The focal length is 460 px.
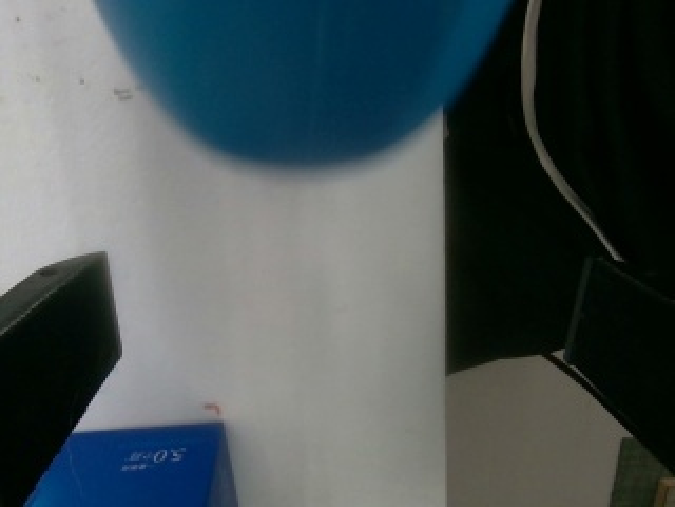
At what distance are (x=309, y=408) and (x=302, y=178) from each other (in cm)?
14.3

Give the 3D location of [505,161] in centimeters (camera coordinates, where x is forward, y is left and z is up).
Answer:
(36.2, -12.7, 7.0)

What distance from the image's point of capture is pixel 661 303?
0.247 ft

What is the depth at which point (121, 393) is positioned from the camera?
27.0 cm

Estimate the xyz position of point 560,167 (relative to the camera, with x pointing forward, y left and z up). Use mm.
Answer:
(348, -161, 62)

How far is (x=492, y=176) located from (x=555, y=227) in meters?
0.061

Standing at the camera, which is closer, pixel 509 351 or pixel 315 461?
pixel 315 461

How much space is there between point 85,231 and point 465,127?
0.911ft

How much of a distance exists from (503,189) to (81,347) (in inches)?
13.44

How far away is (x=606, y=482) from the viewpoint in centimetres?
115.5

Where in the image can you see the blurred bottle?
(302,72)

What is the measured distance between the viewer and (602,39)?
0.295 m

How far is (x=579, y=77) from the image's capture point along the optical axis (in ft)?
1.024

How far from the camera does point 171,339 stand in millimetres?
263

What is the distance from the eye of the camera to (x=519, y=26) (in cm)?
32.8

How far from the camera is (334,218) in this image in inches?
10.02

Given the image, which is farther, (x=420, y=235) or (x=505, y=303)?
(x=505, y=303)
